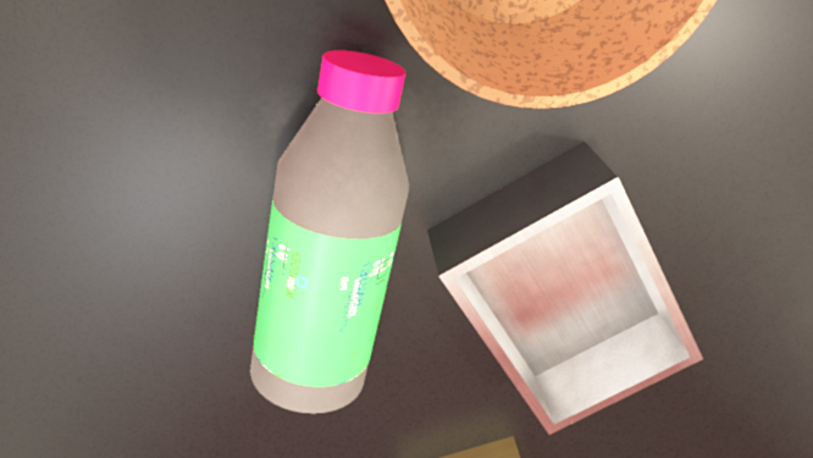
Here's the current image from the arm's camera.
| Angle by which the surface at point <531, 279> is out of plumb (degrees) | 90 degrees |
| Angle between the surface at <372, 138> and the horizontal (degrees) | 33 degrees |
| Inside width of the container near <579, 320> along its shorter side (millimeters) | 71 mm |
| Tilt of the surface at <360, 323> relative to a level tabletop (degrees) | 37 degrees |
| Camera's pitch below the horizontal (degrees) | 61 degrees |
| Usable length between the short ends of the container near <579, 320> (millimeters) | 101 mm |
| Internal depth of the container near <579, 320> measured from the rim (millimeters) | 34 mm |
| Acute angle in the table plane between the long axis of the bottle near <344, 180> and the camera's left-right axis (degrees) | 78 degrees |
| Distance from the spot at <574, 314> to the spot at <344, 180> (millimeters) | 154 mm |
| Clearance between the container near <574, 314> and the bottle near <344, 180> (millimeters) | 18 mm |
